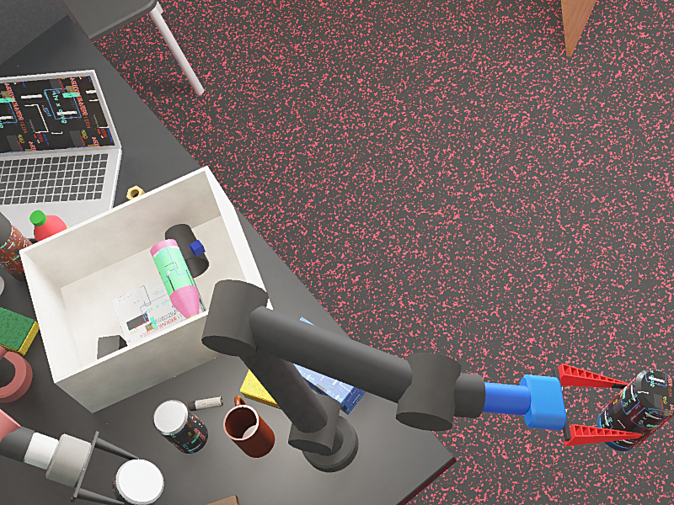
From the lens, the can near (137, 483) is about 2.07 m away.
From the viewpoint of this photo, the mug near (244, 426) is 2.20 m away.
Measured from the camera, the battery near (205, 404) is 2.24 m away.
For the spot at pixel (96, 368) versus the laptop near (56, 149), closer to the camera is the spot at pixel (96, 368).
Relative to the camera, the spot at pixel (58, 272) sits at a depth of 2.40 m.
